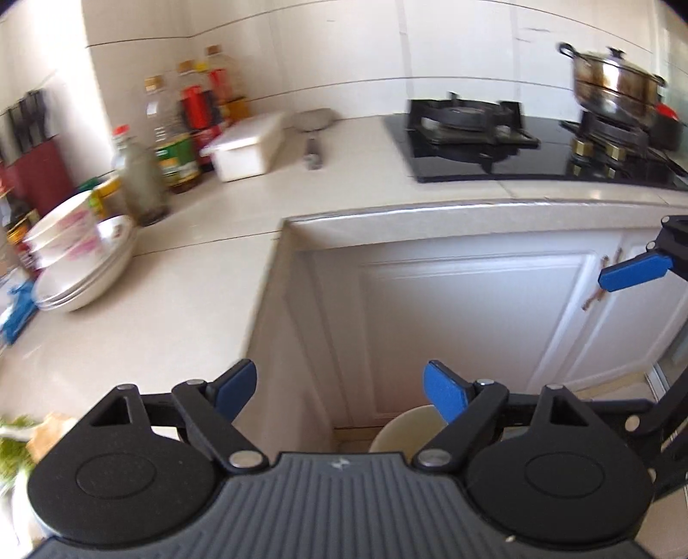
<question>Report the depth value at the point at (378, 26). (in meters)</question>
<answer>About 0.606 meters.</answer>
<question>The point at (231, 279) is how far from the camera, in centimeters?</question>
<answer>Depth: 30.9 centimeters.</answer>
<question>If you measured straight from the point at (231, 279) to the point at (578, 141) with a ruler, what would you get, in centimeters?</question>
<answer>About 59.4 centimeters apart.</answer>
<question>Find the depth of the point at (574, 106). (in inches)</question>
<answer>Close to 26.5 inches.</answer>
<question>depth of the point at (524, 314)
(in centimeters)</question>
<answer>I'd estimate 55.8 centimeters.</answer>
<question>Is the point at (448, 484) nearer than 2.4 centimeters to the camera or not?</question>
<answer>No</answer>
